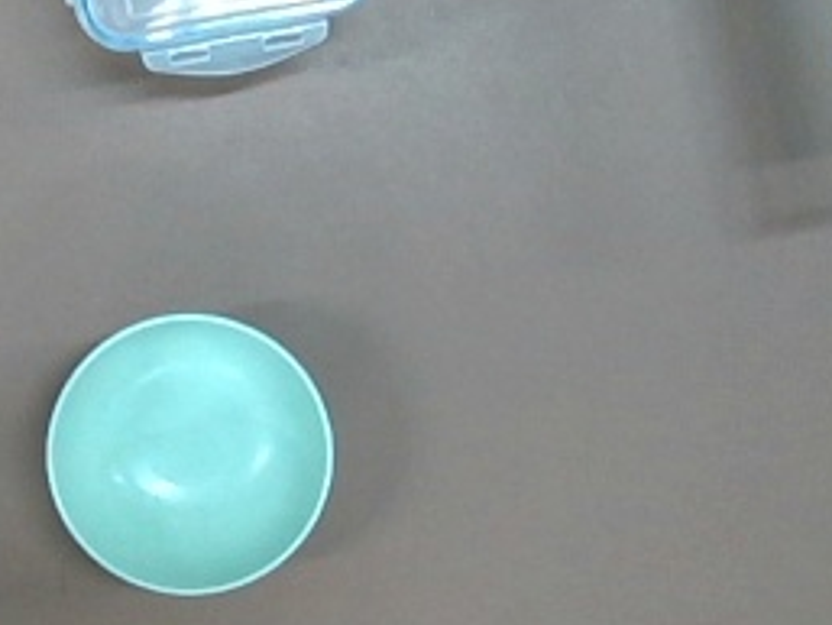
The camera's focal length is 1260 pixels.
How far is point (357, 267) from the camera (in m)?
0.623
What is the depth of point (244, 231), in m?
0.620
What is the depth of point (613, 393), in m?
0.630
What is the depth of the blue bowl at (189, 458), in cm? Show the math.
True span ≈ 13.7 cm
Edges: (46, 454), (331, 454)
Apparent span = 331 - 46 = 285 px
Distance from the camera = focal length × true span / apparent span = 1260 × 13.7 / 285 = 60.6 cm
